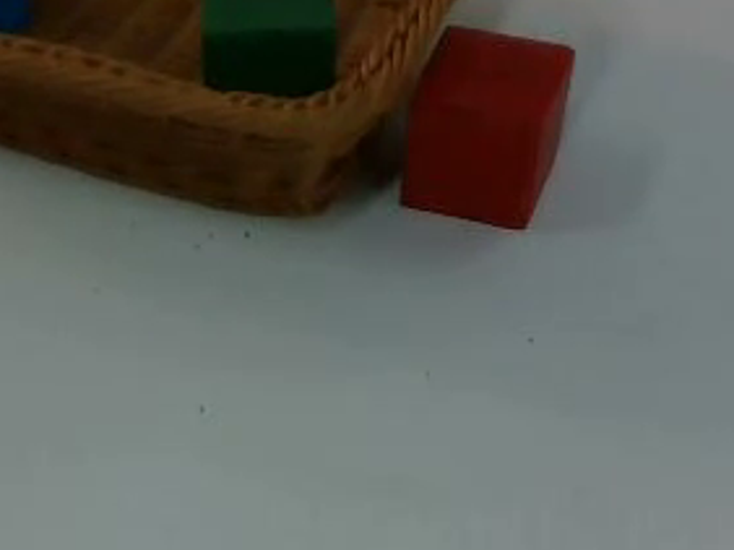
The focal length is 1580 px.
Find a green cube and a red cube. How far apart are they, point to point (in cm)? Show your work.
Green cube: pixel (271, 16), depth ≈ 57.6 cm
Red cube: pixel (485, 126), depth ≈ 56.3 cm
Difference in the image plane ≈ 8.6 cm
Depth difference = 57.6 − 56.3 = 1.3 cm
Straight-line distance = √(difference in the image plane² + depth difference²) = √(8.6² + 1.3²) = 8.7 cm
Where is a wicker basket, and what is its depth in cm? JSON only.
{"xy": [102, 95], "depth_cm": 56.0}
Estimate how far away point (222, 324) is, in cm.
56.7
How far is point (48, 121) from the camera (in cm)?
60.7
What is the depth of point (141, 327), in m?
0.568
